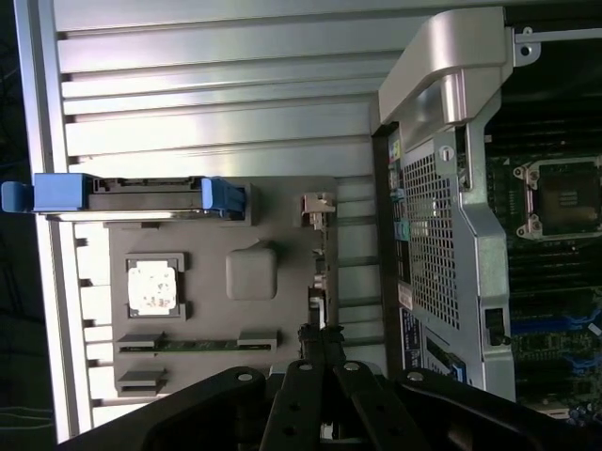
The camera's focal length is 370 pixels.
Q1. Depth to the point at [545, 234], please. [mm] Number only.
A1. 342

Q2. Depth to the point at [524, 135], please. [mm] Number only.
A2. 339

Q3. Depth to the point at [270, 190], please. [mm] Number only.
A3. 353

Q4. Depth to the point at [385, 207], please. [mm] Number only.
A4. 342

